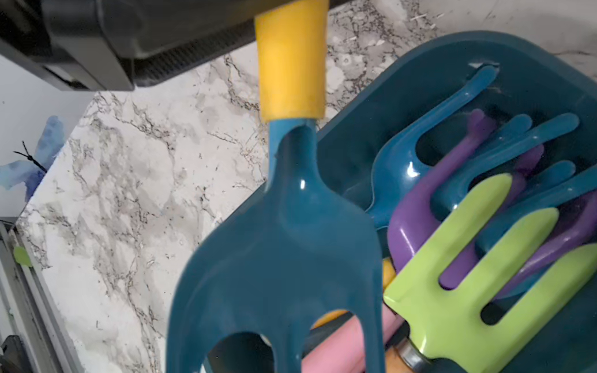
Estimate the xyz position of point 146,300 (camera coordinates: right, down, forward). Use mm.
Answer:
(-148, 103, 353)

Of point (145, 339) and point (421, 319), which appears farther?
point (145, 339)

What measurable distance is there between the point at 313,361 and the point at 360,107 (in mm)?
145

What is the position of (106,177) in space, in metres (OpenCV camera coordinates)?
(-0.226, -0.010, 0.423)

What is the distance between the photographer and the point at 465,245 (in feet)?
0.75

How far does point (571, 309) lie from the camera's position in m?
0.23

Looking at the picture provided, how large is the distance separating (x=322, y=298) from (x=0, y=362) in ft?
1.50

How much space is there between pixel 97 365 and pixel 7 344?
0.15m

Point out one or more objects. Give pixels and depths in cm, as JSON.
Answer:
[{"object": "pink handle", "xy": [331, 363], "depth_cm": 23.0}, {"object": "lime green fork", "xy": [451, 298], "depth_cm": 22.8}]

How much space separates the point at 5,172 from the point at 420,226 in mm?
576

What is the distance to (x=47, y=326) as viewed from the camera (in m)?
0.40

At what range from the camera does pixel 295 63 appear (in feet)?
0.31

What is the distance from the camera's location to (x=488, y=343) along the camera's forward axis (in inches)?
8.92

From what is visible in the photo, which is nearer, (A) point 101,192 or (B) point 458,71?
(B) point 458,71

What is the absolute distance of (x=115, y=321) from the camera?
361mm

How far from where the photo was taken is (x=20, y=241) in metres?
0.47

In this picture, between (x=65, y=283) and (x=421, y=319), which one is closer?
(x=421, y=319)

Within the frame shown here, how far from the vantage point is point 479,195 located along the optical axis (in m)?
0.22
